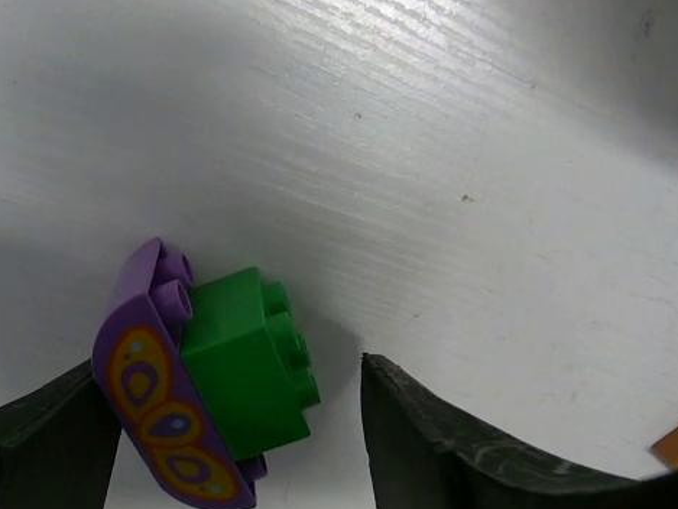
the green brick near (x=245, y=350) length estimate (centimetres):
4.2
